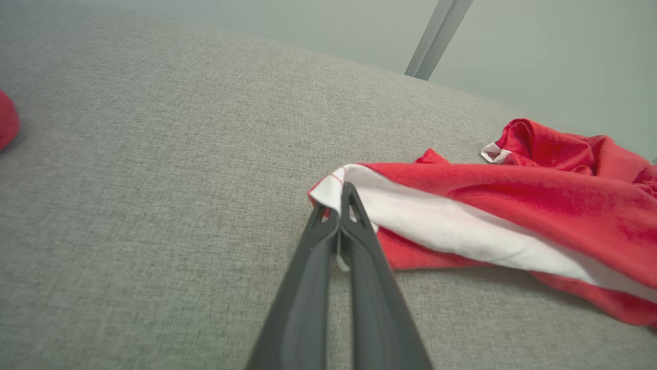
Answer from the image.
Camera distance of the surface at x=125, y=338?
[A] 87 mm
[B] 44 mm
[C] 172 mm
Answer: [A] 87 mm
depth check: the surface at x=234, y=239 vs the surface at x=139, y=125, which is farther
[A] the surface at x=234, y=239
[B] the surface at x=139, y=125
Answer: [B] the surface at x=139, y=125
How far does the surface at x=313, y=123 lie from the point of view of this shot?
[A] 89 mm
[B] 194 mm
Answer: [B] 194 mm
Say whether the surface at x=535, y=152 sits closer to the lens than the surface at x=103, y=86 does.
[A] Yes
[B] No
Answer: [B] No
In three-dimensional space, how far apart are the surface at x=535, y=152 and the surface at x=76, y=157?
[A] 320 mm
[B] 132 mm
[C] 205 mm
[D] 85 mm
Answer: [A] 320 mm
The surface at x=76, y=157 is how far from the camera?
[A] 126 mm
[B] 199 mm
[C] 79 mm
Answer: [A] 126 mm
